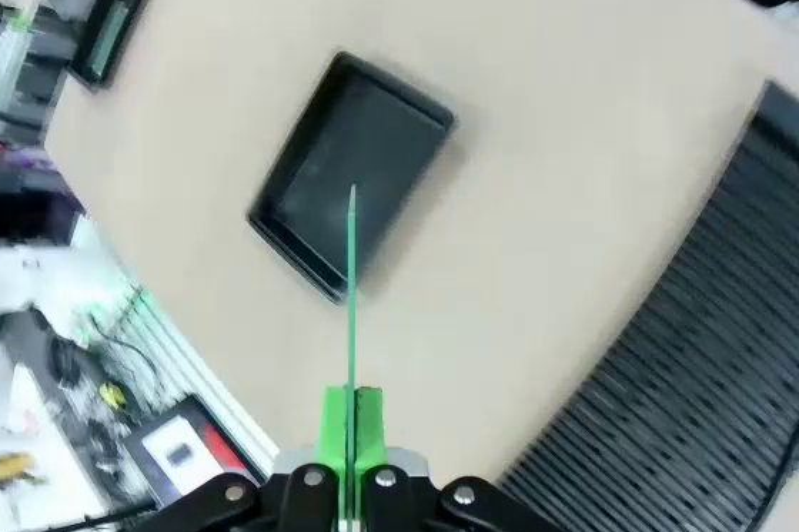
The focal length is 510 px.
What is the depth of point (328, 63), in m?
0.474
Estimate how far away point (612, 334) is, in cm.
33.8
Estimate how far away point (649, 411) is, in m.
0.304
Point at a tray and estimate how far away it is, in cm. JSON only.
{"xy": [368, 131], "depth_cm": 45.1}
